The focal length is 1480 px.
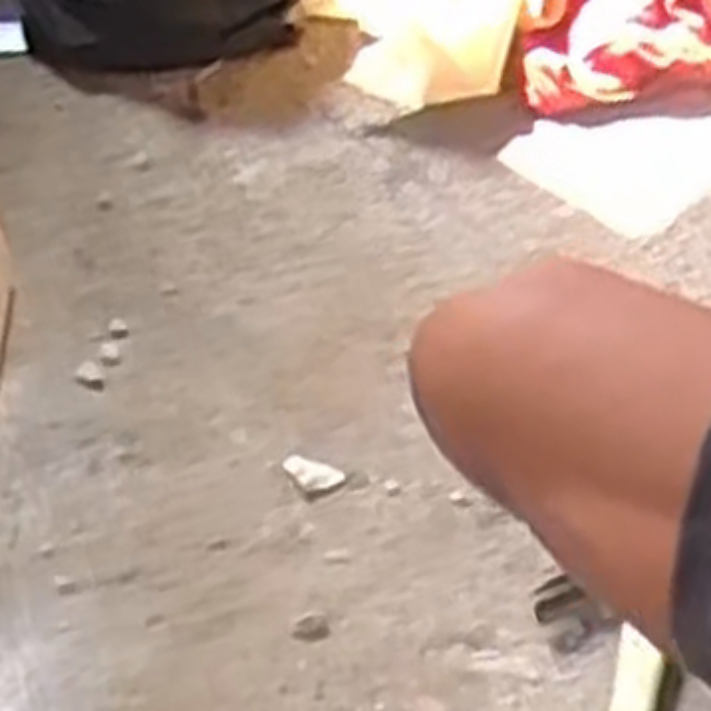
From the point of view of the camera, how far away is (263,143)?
1133mm

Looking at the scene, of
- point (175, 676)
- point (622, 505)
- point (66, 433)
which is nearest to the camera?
point (622, 505)

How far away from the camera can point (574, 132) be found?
1109 mm

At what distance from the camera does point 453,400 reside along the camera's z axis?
0.603m

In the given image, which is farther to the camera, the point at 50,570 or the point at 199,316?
the point at 199,316

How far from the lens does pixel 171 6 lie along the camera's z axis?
1157 mm

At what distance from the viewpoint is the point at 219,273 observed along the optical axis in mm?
1038

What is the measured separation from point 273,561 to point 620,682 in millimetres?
206

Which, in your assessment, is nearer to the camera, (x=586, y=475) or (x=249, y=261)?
(x=586, y=475)

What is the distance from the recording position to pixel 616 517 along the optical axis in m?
0.581

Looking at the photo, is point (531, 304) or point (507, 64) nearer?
point (531, 304)

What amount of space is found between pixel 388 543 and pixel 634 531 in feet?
1.026

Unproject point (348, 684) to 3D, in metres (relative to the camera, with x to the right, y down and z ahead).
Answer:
(-0.005, 0.176, 0.819)

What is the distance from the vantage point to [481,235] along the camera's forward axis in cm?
105.3

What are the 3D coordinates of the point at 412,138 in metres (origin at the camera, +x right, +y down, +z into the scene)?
(0.043, -0.165, 1.123)

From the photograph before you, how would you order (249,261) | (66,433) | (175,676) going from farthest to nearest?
(249,261) > (66,433) > (175,676)

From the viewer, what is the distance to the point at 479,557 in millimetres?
871

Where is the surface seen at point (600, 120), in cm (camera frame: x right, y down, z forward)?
(18.3, -17.6, 111.6)

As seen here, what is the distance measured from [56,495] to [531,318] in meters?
0.426

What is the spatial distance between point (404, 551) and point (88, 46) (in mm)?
553

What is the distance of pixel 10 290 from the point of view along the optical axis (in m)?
0.998

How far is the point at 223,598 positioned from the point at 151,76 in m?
0.506

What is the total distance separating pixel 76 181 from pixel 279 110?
7.13 inches
